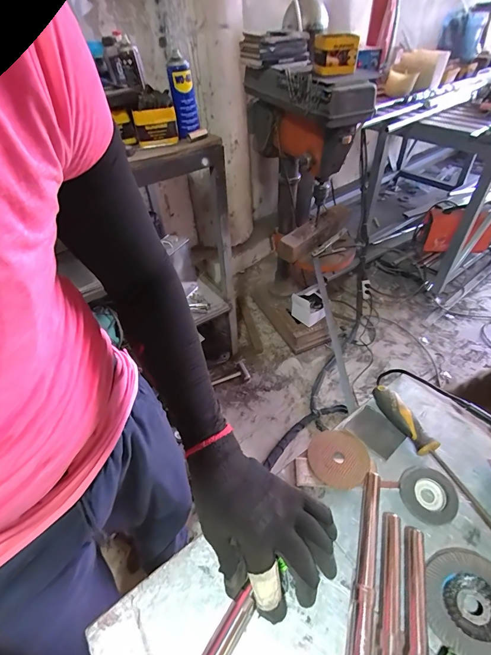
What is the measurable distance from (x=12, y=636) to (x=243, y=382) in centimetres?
128.4

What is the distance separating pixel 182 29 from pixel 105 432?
1838mm

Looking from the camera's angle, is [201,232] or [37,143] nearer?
[37,143]

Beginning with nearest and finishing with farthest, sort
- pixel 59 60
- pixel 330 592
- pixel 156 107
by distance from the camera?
pixel 59 60 < pixel 330 592 < pixel 156 107

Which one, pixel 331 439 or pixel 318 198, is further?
pixel 318 198

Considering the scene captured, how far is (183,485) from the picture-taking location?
27.96 inches

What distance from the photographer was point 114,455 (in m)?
0.443

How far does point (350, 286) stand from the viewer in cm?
215.5

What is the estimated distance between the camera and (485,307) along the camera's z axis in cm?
199.8

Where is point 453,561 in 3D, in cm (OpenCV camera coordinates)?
(23.2, 26.1, 37.2)

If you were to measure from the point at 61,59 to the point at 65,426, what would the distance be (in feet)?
0.990

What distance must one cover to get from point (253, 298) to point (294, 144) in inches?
38.10

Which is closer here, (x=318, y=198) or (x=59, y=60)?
(x=59, y=60)

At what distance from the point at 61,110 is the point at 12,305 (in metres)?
0.133

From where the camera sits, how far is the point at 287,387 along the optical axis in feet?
5.320

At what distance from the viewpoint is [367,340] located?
182.9 cm

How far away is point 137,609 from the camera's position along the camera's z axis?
360 millimetres

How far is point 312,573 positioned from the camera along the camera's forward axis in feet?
1.119

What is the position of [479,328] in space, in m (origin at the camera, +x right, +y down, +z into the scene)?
(1.306, 0.008, 1.863)

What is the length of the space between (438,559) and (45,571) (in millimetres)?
463

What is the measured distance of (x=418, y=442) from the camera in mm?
459

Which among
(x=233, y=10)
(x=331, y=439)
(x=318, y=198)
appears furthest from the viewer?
(x=233, y=10)

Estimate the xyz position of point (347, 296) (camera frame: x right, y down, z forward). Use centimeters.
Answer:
(63.6, -19.3, 207.4)
